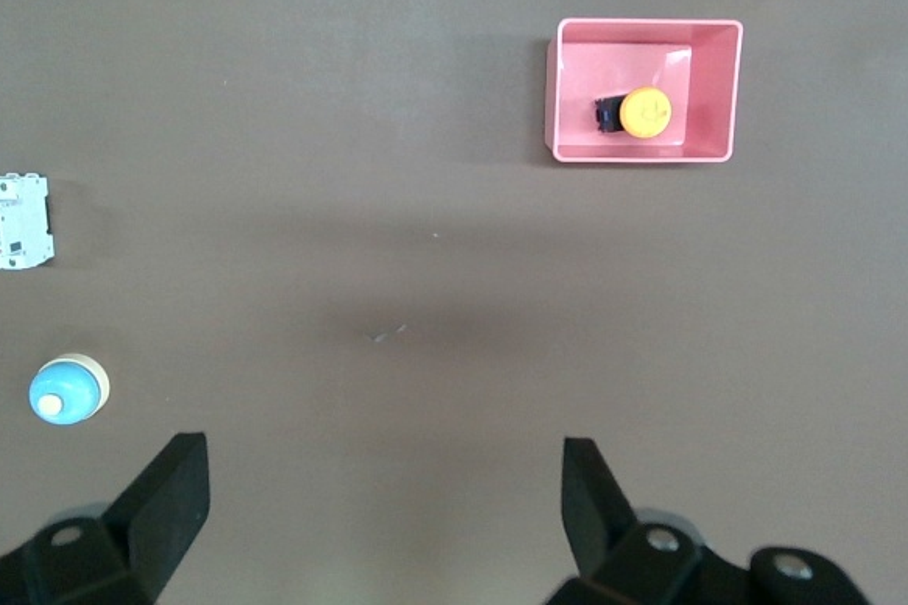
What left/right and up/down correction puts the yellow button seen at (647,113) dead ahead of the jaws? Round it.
18 centimeters right; 12 centimeters up
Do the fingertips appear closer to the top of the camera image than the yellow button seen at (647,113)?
no
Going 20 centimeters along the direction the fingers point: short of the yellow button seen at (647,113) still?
yes
